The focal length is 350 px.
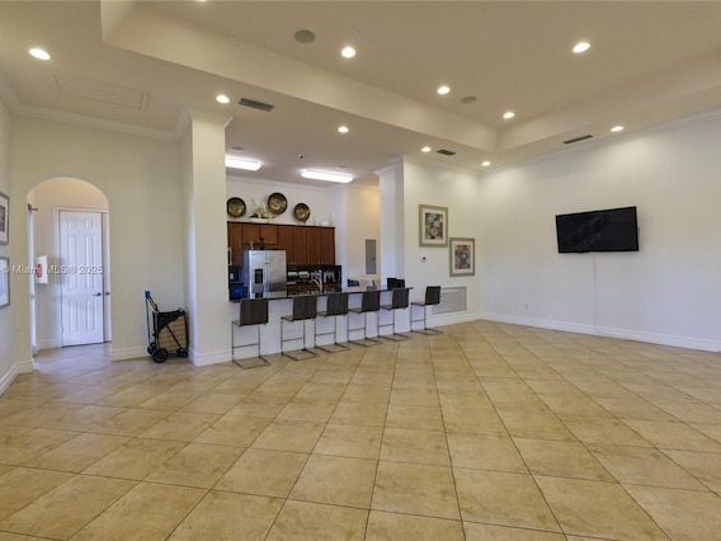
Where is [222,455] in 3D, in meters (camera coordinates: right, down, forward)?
(-0.98, 1.32, 2.43)

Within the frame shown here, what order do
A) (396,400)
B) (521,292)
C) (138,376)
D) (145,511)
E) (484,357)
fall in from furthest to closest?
1. (521,292)
2. (484,357)
3. (138,376)
4. (396,400)
5. (145,511)

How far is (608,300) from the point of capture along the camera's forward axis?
6098 mm

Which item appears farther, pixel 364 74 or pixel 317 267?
pixel 317 267

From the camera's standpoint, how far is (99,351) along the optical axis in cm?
533

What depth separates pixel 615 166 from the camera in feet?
19.7

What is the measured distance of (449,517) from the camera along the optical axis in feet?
6.09

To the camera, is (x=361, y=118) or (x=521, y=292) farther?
(x=521, y=292)

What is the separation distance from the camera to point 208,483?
211 cm

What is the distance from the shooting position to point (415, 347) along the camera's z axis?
5573 millimetres

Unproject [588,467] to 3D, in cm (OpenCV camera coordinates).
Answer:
(148, 129, 233)

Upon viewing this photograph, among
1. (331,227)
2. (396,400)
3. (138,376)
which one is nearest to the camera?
(396,400)

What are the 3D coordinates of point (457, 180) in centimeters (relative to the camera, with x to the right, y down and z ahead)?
(207, -192, 752)

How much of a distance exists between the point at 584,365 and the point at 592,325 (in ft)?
7.10

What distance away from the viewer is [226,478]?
2165mm

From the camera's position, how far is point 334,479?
2173mm

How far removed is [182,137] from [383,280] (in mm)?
4385

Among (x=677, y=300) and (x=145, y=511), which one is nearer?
(x=145, y=511)

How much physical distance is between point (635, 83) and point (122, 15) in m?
6.21

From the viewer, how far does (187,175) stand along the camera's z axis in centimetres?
476

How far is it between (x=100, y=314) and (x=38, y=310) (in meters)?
0.83

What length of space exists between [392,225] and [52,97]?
5349 millimetres

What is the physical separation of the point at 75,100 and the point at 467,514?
5.76 m
